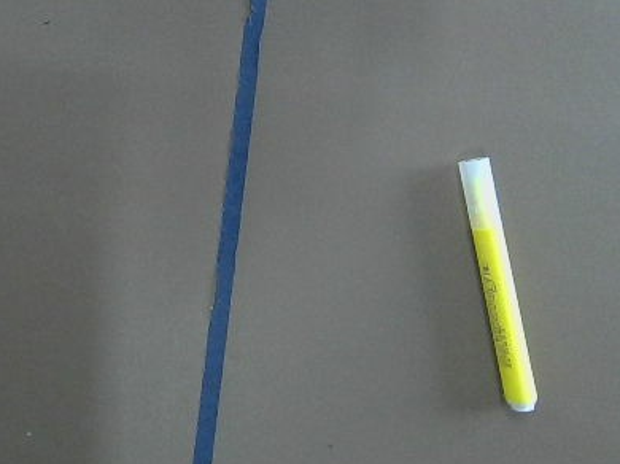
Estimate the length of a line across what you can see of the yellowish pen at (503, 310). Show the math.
Actual size ≈ 13.4 cm
Opposite edges: (473, 159), (523, 410)
Apparent size = sqrt((523 - 473)^2 + (410 - 159)^2) = 256 px
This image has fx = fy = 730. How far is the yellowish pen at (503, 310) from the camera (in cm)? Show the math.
Depth = focal length * actual size / apparent size = 730 * 13.4 / 256 = 38.2 cm
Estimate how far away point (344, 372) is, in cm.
39.0
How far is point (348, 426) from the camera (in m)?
0.391
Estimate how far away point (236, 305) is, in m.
0.390
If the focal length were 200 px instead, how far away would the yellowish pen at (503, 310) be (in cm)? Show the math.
Depth = focal length * actual size / apparent size = 200 * 13.4 / 256 = 10.5 cm
